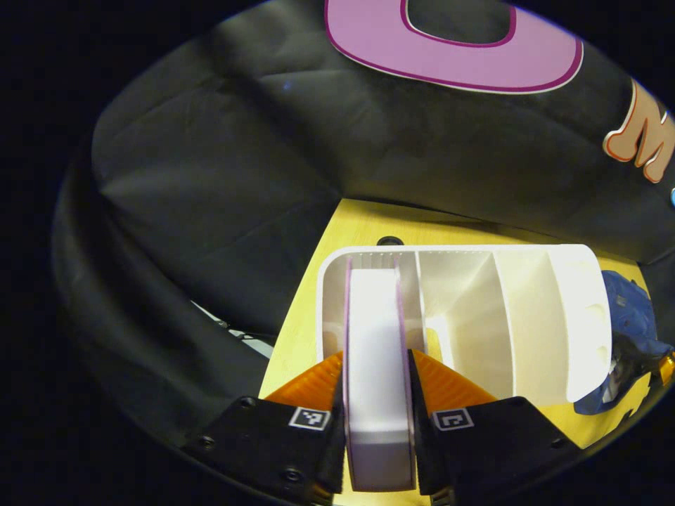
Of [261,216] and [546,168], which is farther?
[261,216]

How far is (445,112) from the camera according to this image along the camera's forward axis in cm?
19.1

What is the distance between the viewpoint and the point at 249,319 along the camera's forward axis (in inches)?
22.20

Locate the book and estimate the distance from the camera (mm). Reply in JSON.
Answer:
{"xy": [377, 365], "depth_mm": 108}

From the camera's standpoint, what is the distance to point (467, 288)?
22.9cm

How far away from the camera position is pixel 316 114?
241mm

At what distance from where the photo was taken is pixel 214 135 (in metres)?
0.239

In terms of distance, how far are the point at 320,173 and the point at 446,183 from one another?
201 mm

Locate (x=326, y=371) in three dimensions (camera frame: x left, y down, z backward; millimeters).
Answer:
(9, 72, -107)

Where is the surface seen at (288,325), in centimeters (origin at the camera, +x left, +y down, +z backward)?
(7.3, 11.5, -30.0)

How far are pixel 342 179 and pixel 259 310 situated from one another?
1.376 feet

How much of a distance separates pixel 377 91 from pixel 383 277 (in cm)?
23.7

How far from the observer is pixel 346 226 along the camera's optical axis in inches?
16.26

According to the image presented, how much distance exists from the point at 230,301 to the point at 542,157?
0.676 metres

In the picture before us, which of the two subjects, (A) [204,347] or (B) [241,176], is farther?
(A) [204,347]

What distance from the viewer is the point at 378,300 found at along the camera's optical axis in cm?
14.3

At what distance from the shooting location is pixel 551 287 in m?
0.160
